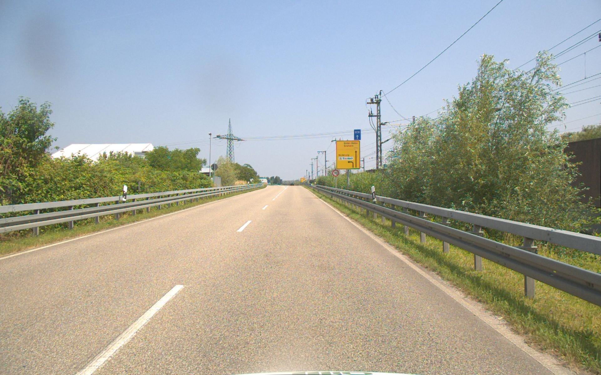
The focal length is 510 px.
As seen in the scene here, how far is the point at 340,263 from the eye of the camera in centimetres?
919

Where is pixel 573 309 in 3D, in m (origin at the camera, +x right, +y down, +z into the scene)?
(3.29, 1.46, 6.21)

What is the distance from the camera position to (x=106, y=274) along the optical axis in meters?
8.13

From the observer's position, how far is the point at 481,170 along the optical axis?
15255 mm

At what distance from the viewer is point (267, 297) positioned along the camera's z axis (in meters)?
6.51

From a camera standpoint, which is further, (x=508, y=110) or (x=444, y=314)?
(x=508, y=110)

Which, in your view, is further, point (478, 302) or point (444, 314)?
point (478, 302)

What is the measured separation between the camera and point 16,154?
14192mm

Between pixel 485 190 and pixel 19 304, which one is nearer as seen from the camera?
pixel 19 304

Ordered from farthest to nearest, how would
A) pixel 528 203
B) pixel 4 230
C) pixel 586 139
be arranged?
1. pixel 586 139
2. pixel 528 203
3. pixel 4 230

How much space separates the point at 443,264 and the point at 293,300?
3.22m

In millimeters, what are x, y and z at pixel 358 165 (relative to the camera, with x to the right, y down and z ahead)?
(4623, -1606, 44003)

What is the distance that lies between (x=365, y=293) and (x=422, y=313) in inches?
45.0

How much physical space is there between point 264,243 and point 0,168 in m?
7.83

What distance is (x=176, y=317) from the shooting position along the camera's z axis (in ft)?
18.6

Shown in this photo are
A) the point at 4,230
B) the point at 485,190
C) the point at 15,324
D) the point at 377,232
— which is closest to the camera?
the point at 15,324

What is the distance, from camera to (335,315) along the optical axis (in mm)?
5845

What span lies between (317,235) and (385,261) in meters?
4.47

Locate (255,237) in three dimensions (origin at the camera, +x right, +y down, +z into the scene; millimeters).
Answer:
(-1283, 1306, 12976)

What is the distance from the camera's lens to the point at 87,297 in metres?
6.50

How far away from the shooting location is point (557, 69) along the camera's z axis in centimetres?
1493

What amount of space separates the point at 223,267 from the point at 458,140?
31.3 ft

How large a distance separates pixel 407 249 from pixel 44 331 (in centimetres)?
738
